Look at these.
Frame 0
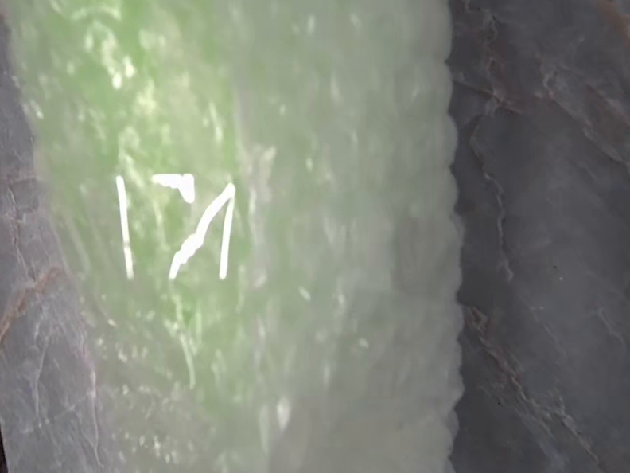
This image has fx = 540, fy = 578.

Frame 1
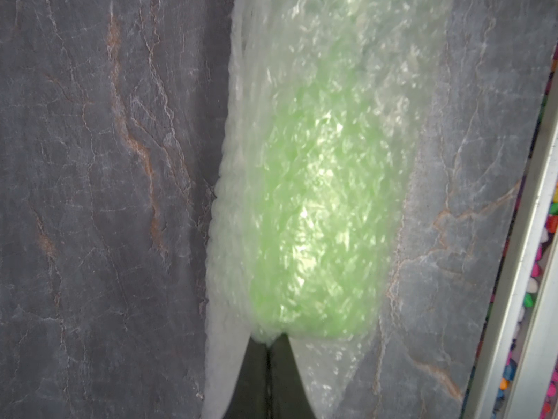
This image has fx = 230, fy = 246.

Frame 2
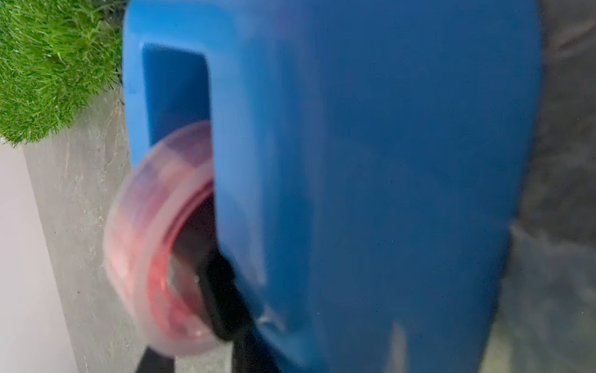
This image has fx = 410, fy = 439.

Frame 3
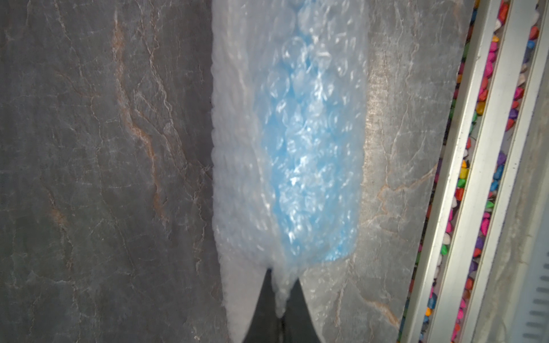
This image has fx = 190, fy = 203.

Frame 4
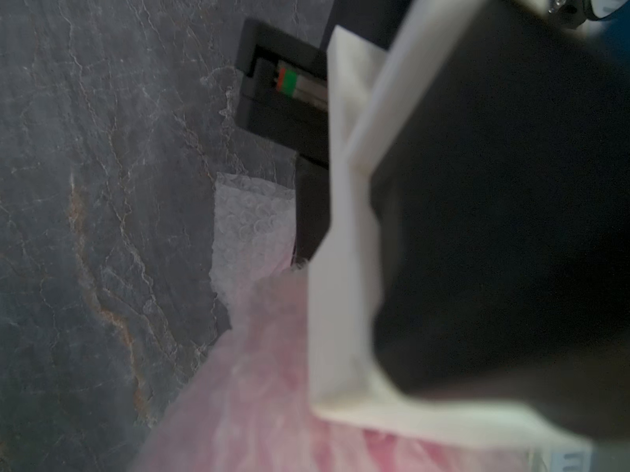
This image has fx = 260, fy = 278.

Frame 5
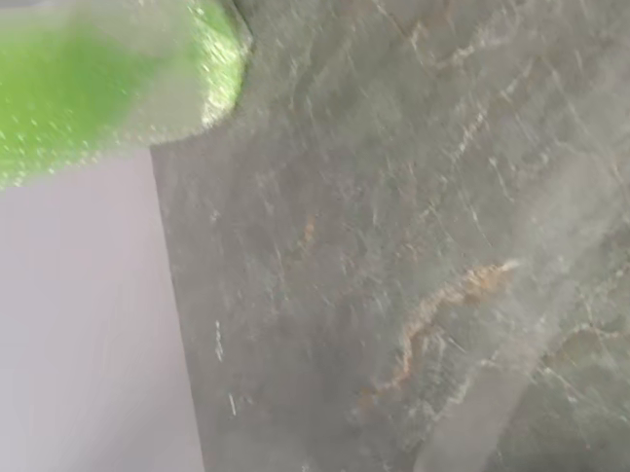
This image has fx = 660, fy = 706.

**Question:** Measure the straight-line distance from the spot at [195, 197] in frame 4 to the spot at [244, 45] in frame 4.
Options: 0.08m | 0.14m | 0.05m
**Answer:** 0.14m

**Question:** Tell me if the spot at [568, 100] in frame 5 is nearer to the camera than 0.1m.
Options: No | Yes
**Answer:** No

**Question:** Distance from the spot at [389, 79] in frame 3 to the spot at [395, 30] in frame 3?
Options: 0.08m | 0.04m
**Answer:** 0.04m

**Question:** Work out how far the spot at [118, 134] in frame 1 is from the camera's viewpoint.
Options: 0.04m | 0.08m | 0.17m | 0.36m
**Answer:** 0.17m

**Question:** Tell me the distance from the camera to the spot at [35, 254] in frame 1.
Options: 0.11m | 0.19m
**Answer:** 0.19m

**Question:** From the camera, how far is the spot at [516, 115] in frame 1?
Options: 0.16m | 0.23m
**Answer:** 0.16m

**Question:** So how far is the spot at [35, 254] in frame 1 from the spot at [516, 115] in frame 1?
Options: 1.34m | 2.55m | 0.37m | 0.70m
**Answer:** 0.37m

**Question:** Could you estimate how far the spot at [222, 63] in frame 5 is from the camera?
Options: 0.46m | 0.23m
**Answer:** 0.46m

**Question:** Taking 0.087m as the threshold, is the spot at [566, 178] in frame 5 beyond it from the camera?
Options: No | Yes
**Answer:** Yes

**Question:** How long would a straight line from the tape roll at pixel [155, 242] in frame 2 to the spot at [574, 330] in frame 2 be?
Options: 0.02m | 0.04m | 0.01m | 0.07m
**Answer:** 0.07m

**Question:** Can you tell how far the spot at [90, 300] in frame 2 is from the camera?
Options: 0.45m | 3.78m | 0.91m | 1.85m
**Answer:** 0.45m

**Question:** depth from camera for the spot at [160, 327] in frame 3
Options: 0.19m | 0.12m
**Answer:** 0.19m

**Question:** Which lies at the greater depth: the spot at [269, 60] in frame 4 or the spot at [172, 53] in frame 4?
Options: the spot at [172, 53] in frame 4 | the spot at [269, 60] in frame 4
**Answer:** the spot at [172, 53] in frame 4

